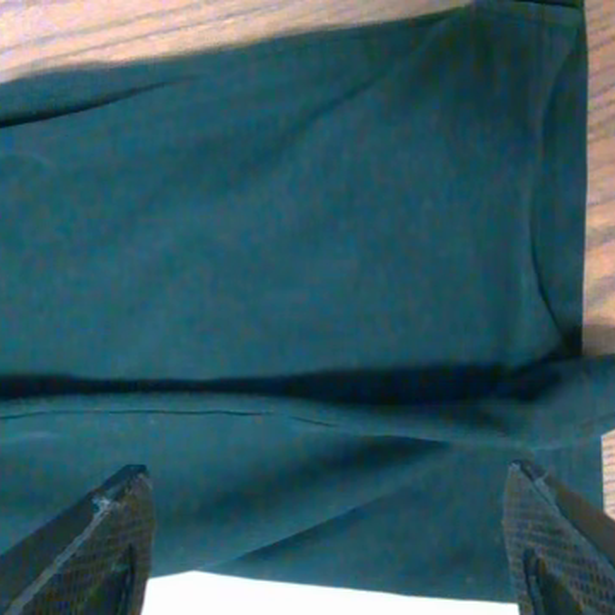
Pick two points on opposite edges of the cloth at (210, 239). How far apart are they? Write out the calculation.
Physical size ≈ 26.7 cm
Edge pixels: (210, 53), (210, 571)
Size in pixels = 571 - 53 = 518 px
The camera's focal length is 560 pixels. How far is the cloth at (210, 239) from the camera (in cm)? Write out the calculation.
Distance from the camera = focal length * physical size / size in pixels = 560 * 26.7 / 518 = 28.9 cm
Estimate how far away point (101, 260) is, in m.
0.296
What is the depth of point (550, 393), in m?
0.244
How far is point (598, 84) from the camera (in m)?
0.253
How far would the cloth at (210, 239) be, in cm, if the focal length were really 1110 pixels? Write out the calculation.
Distance from the camera = focal length * physical size / size in pixels = 1110 * 26.7 / 518 = 57.2 cm
